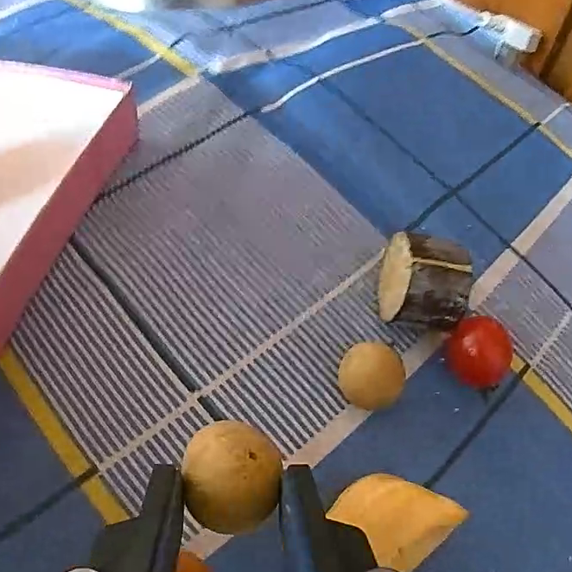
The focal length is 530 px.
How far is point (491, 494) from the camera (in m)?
0.173
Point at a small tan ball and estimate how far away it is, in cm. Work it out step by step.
Pixel: (371, 374)
Opposite edges: (371, 341), (371, 411)
Apparent size = 411 − 341 = 70 px
Real size ≈ 2.4 cm
Depth = focal length × real size ÷ apparent size = 530 × 2.4 ÷ 70 = 18.2 cm
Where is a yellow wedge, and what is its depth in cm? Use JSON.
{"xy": [401, 517], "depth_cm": 14.2}
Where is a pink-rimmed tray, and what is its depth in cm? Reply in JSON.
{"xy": [77, 184], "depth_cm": 19.4}
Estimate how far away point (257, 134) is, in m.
0.239
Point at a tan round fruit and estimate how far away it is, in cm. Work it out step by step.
Pixel: (231, 475)
Opposite edges: (221, 533), (239, 421)
Apparent size = √((239 − 221)² + (533 − 421)²) = 113 px
Real size ≈ 2.7 cm
Depth = focal length × real size ÷ apparent size = 530 × 2.7 ÷ 113 = 12.7 cm
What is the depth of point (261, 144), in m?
0.236
